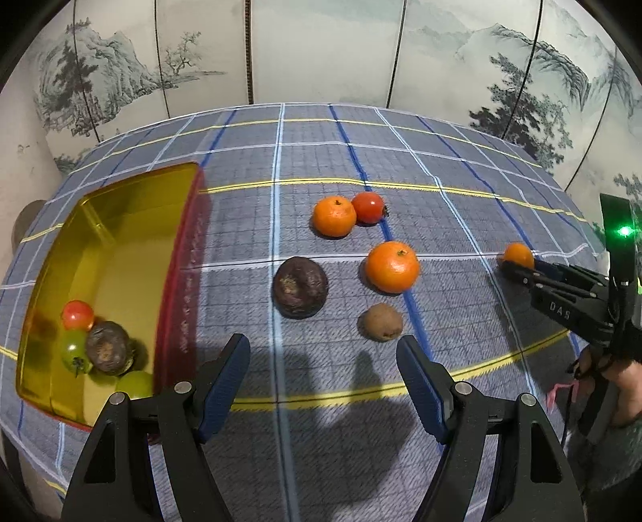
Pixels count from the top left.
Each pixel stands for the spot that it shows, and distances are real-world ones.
[INFO] distance between the point at (463, 206) and the point at (317, 187): 18.6 cm.
[INFO] the point at (300, 274) depth estimate: 16.0 cm.
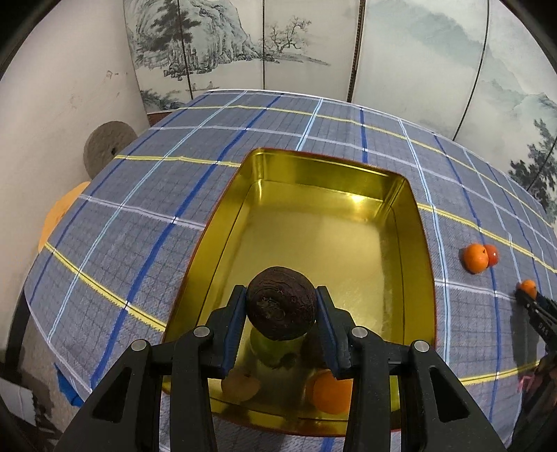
[INFO] distance between the point at (116, 306) and the point at (117, 195): 17.7 cm.
[INFO] the point at (337, 275) depth estimate: 18.5 cm.
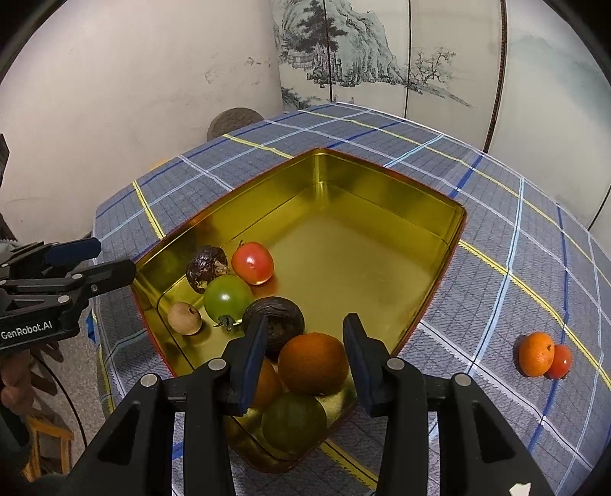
[INFO] distance between the point at (241, 192) and the point at (354, 303): 13.6 cm.
[INFO] the point at (241, 192) depth estimate: 20.3 cm.
